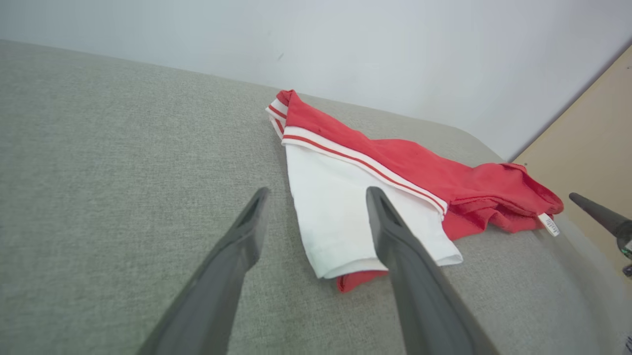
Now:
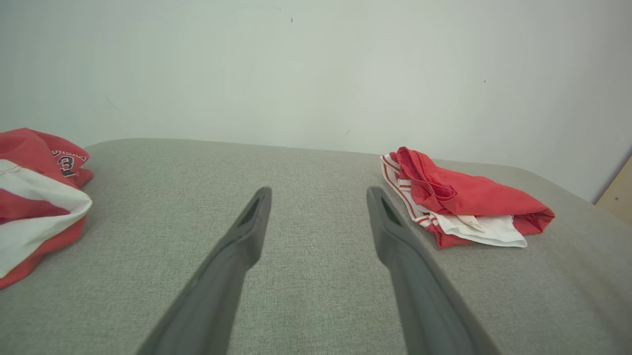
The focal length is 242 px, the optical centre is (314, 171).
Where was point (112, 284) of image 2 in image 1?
out of view
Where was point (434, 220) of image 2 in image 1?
hidden
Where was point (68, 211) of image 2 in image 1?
out of view
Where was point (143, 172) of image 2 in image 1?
out of view
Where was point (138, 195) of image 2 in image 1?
out of view
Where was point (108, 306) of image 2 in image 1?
out of view
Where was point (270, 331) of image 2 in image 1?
out of view
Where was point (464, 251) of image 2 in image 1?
hidden
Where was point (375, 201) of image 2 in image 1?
on the gripper
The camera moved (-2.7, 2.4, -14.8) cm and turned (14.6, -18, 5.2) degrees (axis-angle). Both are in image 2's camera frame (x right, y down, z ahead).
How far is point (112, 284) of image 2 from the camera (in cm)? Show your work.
In image 1: out of view, so can't triangulate
Depth ~ 19.4 cm
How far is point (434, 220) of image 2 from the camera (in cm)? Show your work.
In image 1: hidden, so can't triangulate
Depth ~ 28.5 cm
